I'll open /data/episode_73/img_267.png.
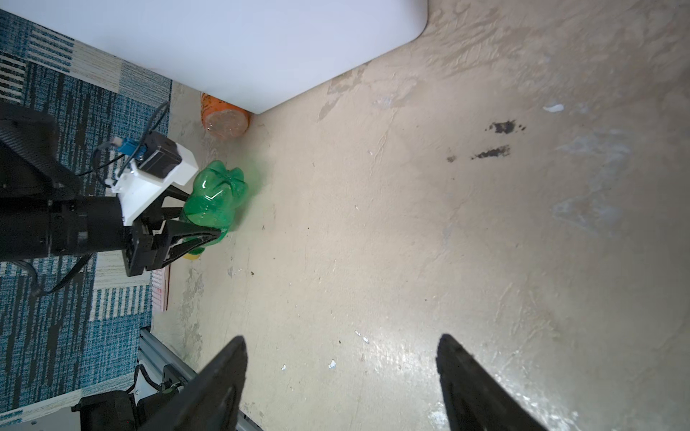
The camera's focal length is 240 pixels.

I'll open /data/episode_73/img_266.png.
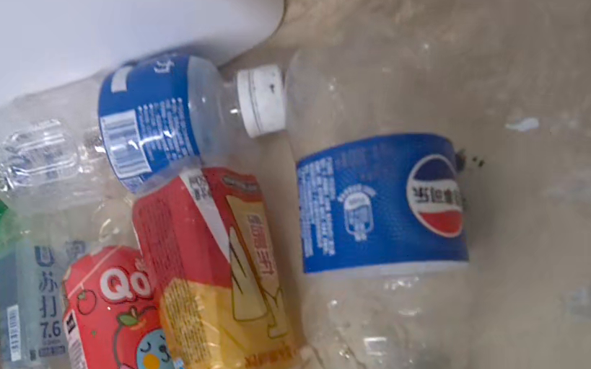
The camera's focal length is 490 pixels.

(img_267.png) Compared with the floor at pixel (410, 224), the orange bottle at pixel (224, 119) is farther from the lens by 5.6 inches.
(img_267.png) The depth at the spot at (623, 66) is 5.6 inches.
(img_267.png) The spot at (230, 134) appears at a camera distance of 15.2 inches.
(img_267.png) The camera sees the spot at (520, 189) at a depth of 6.5 inches.
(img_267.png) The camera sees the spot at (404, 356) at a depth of 8.1 inches.
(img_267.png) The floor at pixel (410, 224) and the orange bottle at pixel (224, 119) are 12.0 inches apart.
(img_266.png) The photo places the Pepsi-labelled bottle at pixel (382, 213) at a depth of 6.9 inches.
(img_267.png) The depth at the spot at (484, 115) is 7.2 inches.
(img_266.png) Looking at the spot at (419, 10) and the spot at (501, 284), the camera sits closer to the spot at (501, 284).
